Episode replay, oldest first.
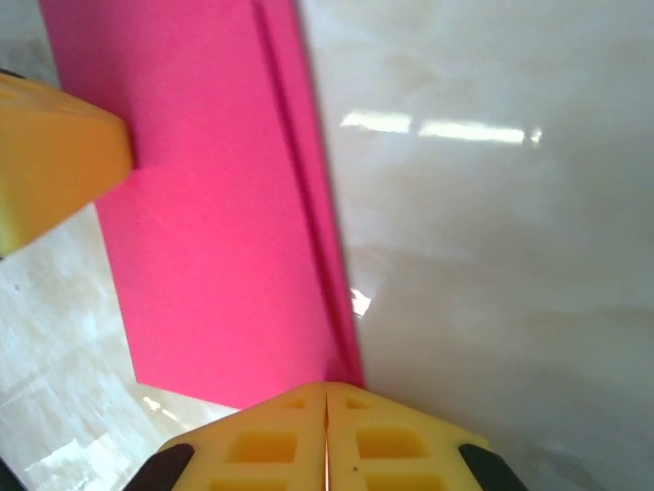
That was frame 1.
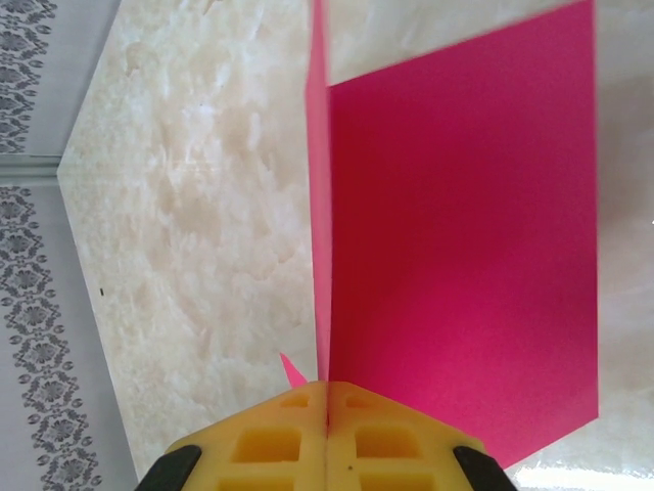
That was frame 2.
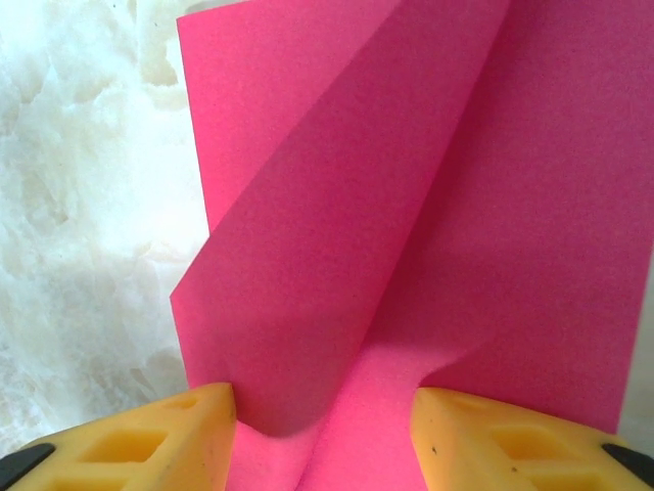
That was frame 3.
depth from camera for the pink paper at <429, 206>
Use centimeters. about 7.6 cm
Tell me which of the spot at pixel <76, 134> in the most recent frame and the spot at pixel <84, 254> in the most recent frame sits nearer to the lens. the spot at pixel <76, 134> in the most recent frame
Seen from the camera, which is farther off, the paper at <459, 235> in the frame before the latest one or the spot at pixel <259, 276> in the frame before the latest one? the spot at pixel <259, 276> in the frame before the latest one
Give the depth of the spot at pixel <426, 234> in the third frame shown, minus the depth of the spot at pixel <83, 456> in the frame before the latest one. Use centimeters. -49.5 cm
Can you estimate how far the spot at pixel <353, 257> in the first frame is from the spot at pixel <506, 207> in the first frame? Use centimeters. about 3.0 cm
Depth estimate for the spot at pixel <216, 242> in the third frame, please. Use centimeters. about 9.7 cm
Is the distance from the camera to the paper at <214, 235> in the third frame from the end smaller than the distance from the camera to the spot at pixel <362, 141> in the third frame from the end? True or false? false
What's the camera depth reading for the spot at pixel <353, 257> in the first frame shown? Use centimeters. about 7.9 cm
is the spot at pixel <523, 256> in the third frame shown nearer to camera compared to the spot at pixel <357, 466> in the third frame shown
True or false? true
